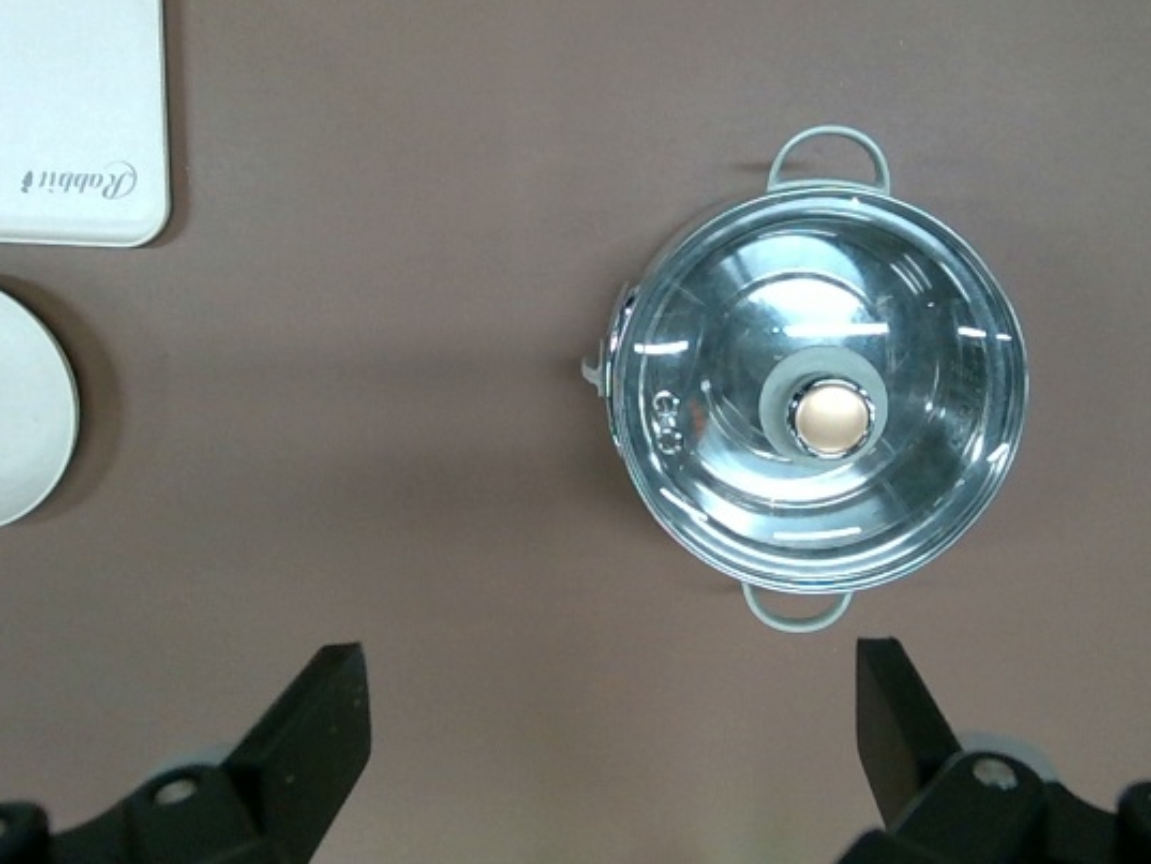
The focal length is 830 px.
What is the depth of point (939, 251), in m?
0.466
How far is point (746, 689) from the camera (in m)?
0.647
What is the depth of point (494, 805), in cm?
66.9
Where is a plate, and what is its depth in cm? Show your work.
Location: (26, 386)
Edges: (27, 309), (27, 513)
Span in the image = 513 - 309 = 204 px
True span ≈ 16.0 cm
Depth = focal length · true span / span in the image = 830 · 16.0 / 204 = 65.1 cm
